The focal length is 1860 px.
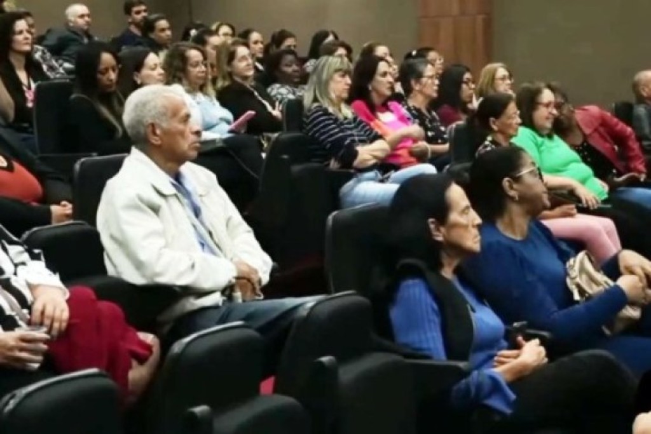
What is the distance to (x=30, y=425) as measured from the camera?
281cm

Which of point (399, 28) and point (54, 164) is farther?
point (399, 28)

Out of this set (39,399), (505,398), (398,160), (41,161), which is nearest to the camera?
(39,399)

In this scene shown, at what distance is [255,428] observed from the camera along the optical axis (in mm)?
3389

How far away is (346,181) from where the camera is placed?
8172 mm

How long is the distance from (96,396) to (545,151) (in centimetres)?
566

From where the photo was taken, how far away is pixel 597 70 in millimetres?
14585

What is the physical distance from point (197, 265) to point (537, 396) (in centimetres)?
89

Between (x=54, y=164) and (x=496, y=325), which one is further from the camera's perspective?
(x=54, y=164)

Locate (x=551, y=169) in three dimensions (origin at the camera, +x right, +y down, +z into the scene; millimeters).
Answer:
(1016, -212, 8373)

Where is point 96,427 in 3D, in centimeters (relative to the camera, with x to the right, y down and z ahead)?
(-37, 34, 298)

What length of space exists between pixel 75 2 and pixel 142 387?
44.1 ft

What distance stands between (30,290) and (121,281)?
61cm

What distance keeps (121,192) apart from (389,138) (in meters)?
4.27

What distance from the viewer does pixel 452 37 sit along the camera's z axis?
1538 centimetres

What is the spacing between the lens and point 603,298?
5.06m

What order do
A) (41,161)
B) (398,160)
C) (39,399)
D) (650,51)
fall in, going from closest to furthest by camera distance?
1. (39,399)
2. (41,161)
3. (398,160)
4. (650,51)

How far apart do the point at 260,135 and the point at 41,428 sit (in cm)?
707

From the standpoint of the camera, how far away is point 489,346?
4.60m

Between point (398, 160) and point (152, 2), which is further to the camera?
point (152, 2)

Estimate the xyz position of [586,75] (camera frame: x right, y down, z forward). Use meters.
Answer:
(2.06, -1.11, 14.69)

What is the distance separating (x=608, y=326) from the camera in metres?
5.50

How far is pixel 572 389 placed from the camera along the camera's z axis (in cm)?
463
